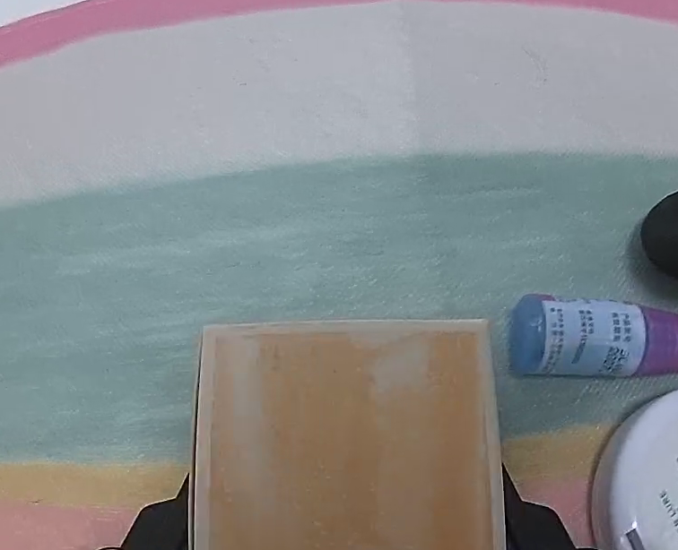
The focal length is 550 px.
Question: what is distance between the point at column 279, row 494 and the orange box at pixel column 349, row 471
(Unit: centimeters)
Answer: around 1.2 cm

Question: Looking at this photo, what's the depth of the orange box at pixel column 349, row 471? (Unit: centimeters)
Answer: around 8.3 cm

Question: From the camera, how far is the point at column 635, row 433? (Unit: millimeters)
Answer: around 114 mm

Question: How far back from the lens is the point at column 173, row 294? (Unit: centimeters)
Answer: around 15.0 cm

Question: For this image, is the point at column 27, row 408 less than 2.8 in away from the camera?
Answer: nope

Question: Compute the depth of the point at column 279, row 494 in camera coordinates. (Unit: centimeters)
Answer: around 8.2 cm

